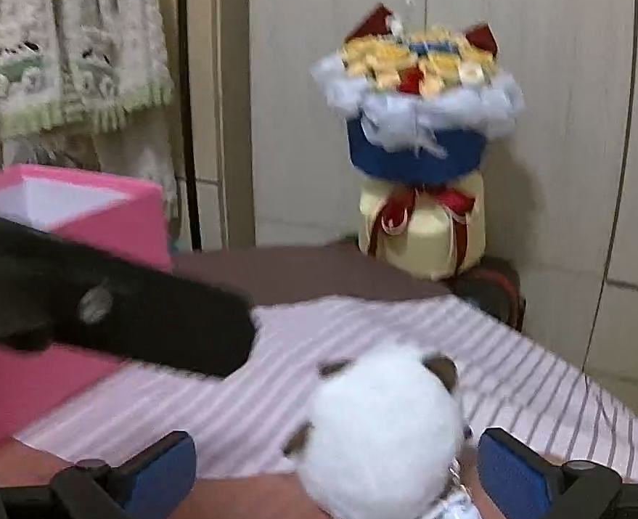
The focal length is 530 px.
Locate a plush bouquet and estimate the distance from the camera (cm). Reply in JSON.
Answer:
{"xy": [421, 109], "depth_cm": 63.7}

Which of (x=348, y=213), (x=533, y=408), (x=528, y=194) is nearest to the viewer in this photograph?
(x=533, y=408)

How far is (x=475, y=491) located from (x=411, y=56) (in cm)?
56.6

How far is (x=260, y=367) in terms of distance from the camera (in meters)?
0.337

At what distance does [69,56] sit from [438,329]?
0.986m

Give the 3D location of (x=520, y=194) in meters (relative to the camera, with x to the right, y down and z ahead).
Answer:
(0.342, -0.116, 0.879)

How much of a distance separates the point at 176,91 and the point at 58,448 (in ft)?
3.720

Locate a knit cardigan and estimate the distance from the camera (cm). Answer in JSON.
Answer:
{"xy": [47, 15], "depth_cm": 93.5}

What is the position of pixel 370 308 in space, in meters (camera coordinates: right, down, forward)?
(0.040, 0.038, 0.423)

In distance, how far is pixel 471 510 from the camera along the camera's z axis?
212 millimetres

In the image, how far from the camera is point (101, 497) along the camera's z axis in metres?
0.076

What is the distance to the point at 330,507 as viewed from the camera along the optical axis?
20.5 cm

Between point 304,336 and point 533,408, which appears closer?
point 533,408

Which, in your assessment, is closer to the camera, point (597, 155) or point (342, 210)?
point (597, 155)

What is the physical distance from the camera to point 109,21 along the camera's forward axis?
107.0 centimetres

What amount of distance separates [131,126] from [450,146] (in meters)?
0.842

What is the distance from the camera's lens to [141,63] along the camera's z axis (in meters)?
1.102

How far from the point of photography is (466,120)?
25.21 inches

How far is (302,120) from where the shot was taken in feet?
3.335
